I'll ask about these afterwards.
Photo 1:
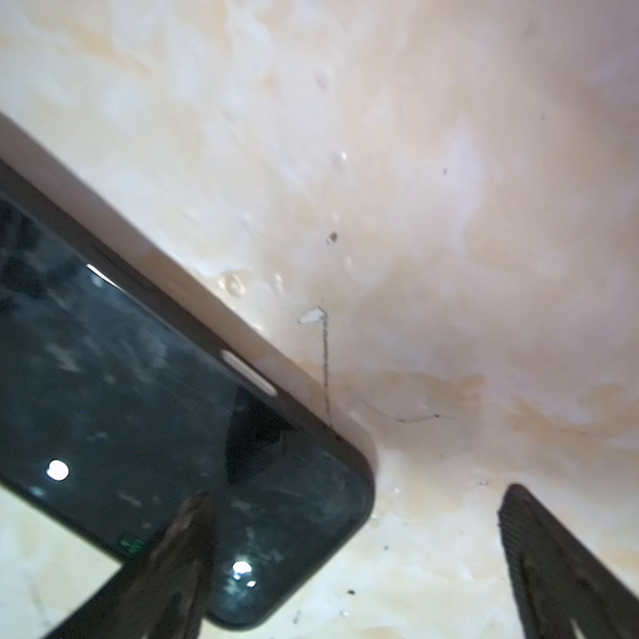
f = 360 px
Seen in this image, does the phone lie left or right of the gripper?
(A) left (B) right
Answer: (A)
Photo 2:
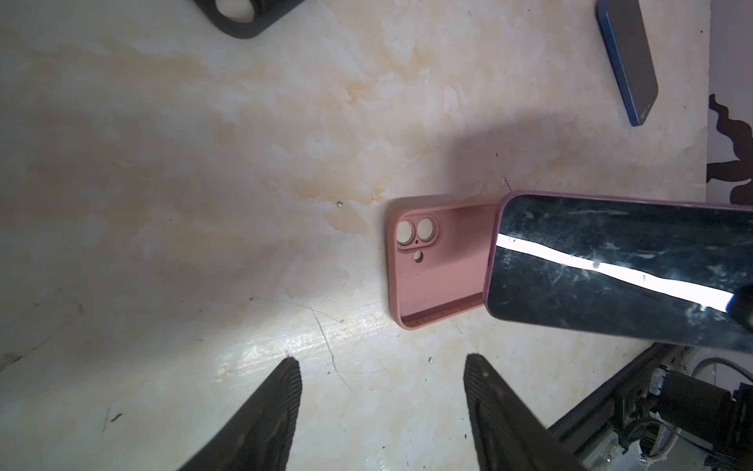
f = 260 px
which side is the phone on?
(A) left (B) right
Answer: (B)
